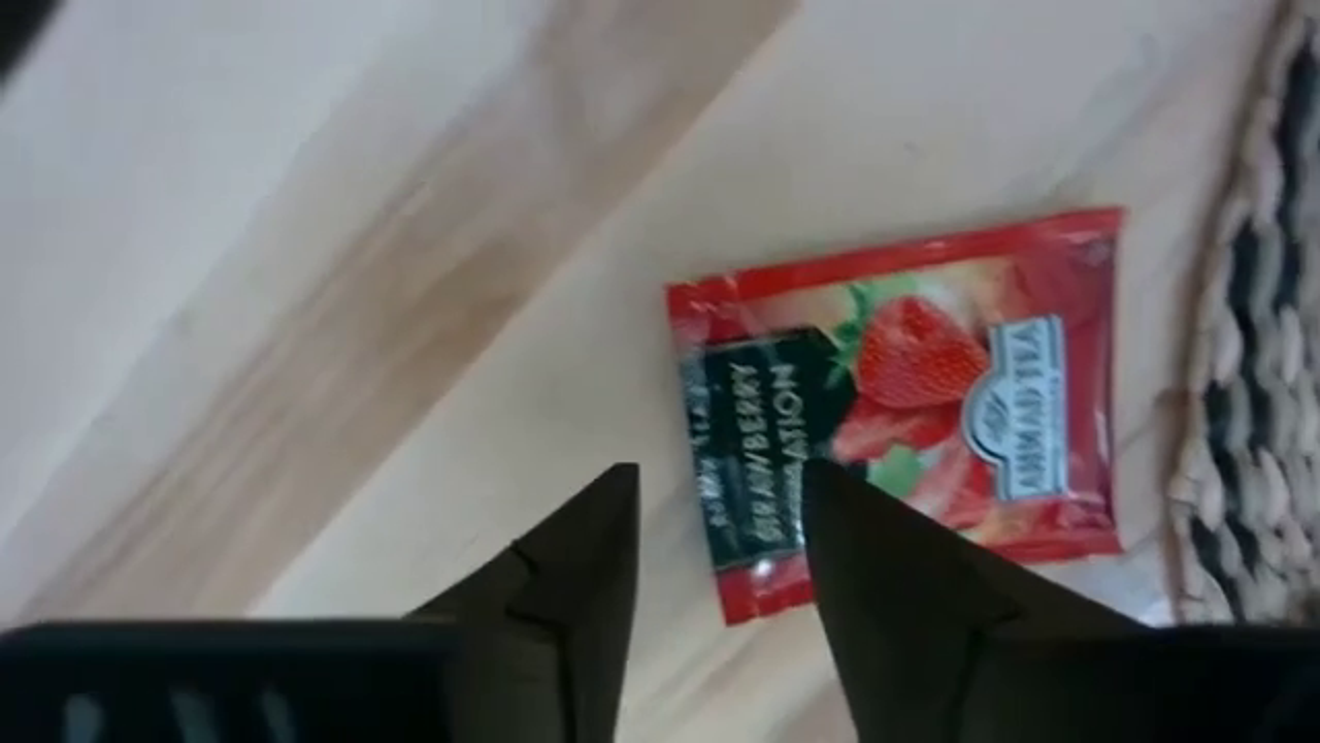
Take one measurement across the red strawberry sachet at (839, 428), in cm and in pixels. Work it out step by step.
Physical size ≈ 7.2 cm
Edge pixels: (693, 455), (1107, 379)
Size in pixels = √((1107 − 693)² + (455 − 379)²) = 421 px
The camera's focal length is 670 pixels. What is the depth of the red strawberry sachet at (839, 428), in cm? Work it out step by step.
Distance from the camera = focal length × physical size / size in pixels = 670 × 7.2 / 421 = 11.5 cm
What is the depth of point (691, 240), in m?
0.109
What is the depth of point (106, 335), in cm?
11.1
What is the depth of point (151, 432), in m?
0.118
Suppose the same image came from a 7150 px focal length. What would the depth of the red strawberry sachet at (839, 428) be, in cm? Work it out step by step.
Distance from the camera = focal length × physical size / size in pixels = 7150 × 7.2 / 421 = 122.3 cm
